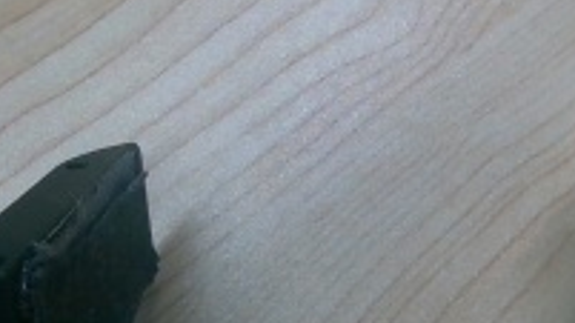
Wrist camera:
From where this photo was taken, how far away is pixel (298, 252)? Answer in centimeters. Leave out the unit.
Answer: 10.7
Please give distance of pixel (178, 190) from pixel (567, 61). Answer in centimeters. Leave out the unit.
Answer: 8.1
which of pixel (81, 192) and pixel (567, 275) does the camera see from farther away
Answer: pixel (567, 275)
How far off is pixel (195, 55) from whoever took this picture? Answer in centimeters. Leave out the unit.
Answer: 12.9
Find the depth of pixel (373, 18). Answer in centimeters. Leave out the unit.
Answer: 13.0
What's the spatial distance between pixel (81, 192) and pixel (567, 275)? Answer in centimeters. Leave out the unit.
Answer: 7.8
